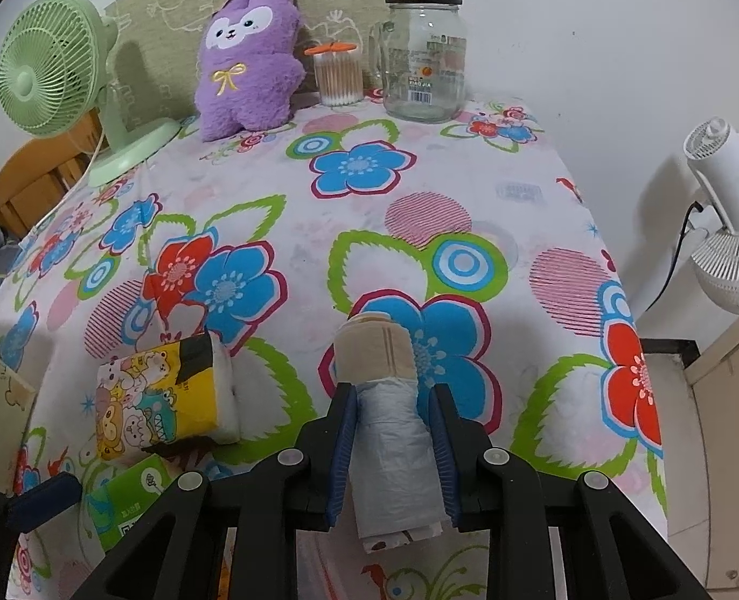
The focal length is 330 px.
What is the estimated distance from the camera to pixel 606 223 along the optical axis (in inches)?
19.23

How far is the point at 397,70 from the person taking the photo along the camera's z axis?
25.9 centimetres

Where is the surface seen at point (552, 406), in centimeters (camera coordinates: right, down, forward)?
(7.8, 4.5, 12.1)

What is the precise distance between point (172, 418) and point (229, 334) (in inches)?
2.30

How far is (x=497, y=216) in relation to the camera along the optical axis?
198mm

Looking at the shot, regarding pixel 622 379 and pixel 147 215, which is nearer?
pixel 622 379

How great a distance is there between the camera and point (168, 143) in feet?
1.208

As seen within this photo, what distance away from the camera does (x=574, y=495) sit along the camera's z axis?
0.197 feet

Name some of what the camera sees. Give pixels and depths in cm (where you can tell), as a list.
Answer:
- yellow cartoon pack (156, 400): 11.3 cm
- purple plush toy (247, 61): 27.3 cm
- green pack (125, 507)
- beige band (375, 351)

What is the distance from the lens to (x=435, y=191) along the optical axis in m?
0.217

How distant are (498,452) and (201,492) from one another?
74 millimetres

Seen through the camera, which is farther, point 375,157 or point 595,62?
point 595,62

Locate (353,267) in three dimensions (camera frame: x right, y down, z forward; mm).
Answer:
(-9, -17, 179)

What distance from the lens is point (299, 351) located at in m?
0.150

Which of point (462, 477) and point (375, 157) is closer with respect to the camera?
point (462, 477)

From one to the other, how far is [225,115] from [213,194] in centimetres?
13.3

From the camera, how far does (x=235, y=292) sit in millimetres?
177

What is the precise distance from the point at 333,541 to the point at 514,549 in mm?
80
